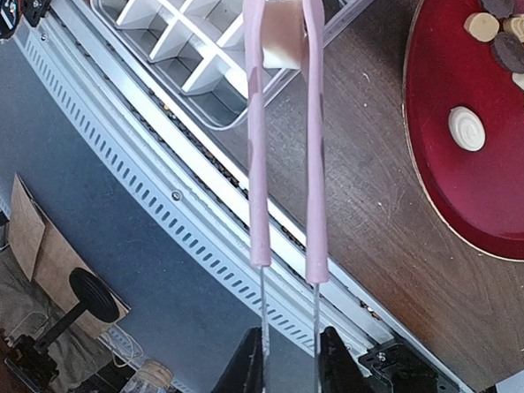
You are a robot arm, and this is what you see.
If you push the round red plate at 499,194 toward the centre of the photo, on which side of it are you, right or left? right
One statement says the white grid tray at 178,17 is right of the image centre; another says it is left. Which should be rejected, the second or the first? the first
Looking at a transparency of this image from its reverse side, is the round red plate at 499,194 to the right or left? left
